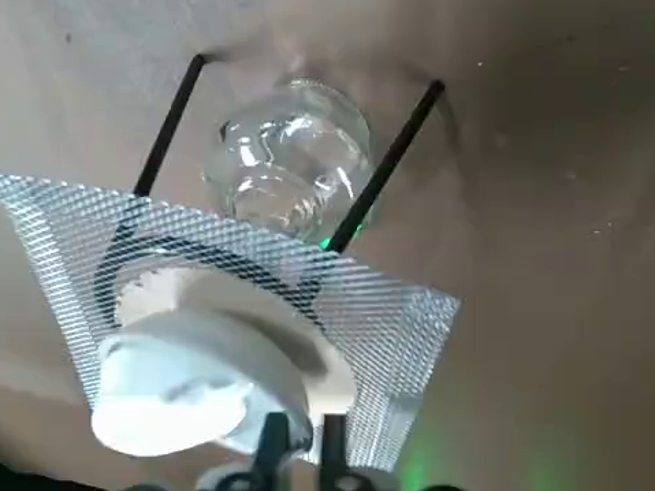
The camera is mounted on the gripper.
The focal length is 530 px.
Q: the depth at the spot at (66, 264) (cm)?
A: 16.0 cm from the camera.
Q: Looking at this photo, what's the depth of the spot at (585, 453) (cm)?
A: Its depth is about 39.3 cm.
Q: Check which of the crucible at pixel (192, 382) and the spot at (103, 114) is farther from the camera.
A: The spot at (103, 114) is farther.
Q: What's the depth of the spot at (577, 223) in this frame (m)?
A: Approximately 0.254 m.
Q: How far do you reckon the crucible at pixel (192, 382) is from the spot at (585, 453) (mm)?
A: They're about 364 mm apart.
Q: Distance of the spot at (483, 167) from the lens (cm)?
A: 24.7 cm.
